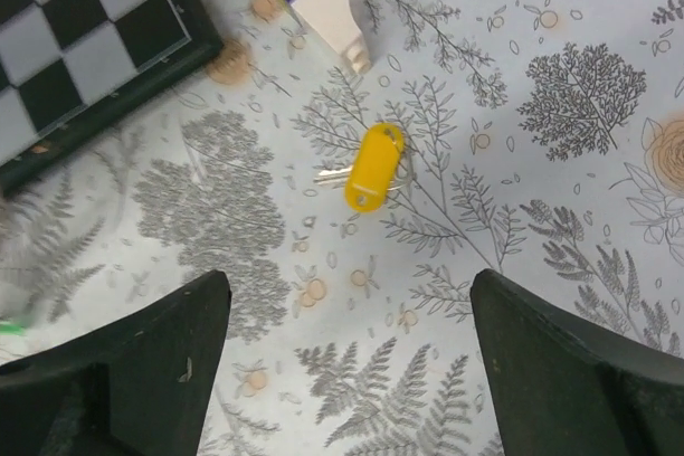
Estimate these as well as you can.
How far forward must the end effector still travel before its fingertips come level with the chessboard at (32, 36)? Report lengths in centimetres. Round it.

Around 18 centimetres to go.

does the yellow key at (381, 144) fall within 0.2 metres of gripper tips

Yes

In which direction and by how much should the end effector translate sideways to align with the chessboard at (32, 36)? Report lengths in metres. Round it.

Best guess: 0.19 metres left.

